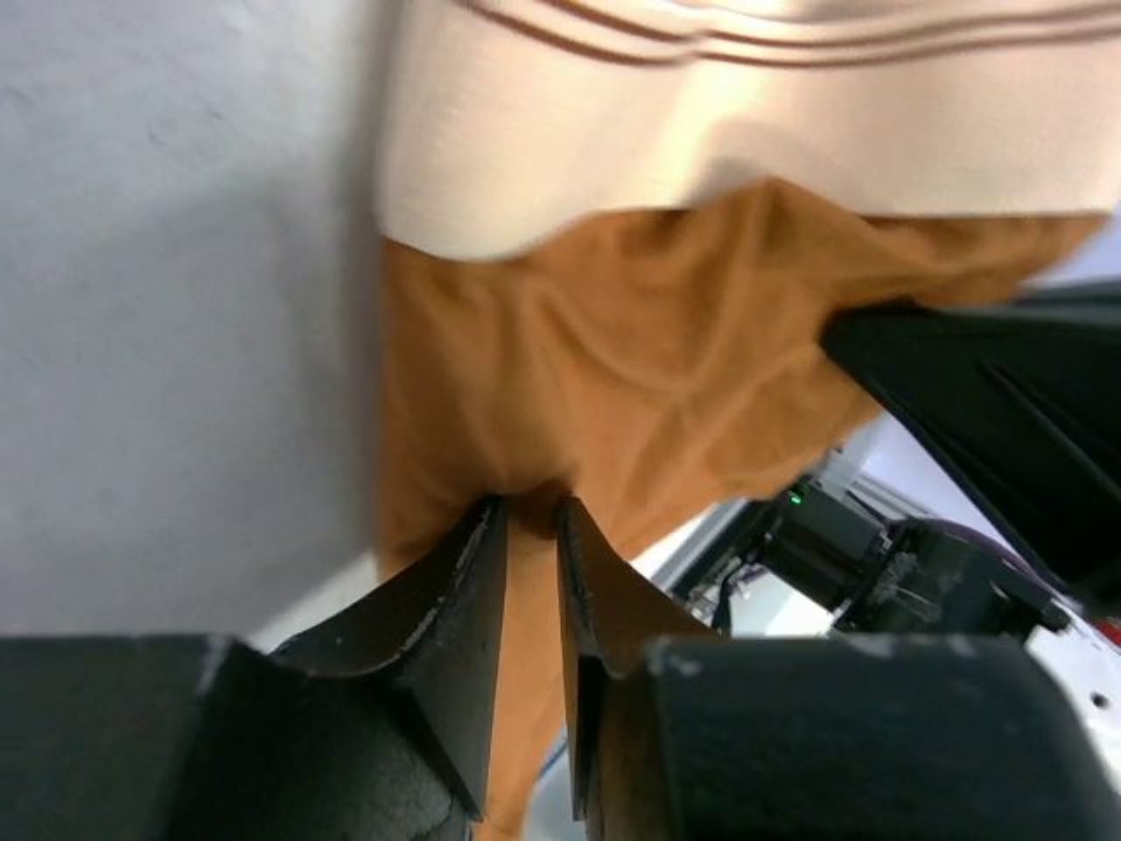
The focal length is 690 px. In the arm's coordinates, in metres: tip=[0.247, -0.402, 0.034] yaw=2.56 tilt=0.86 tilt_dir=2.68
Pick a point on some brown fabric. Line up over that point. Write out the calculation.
Brown fabric: at (636, 367)
Where the gripper would land: (531, 506)
Error right in the picture ~ 0.033 m
Error up in the picture ~ 0.018 m
Picture right, in the arm's axes = (cos(yaw), sin(yaw)) = (cos(2.56), sin(2.56)) = (-0.836, 0.549)
Picture up, in the arm's axes = (-sin(yaw), cos(yaw)) = (-0.549, -0.836)
Move = error right * picture right + error up * picture up = 0.033 * (-0.836, 0.549) + 0.018 * (-0.549, -0.836) = (-0.037, 0.003) m
Goal = tip + move = (0.247, -0.402) + (-0.037, 0.003) = (0.210, -0.399) m
Distance to move = sqrt((-0.037)**2 + 0.003**2) = 0.037 m
Lined up to begin with (within 0.02 m)? 0.037 >= 0.02, so no
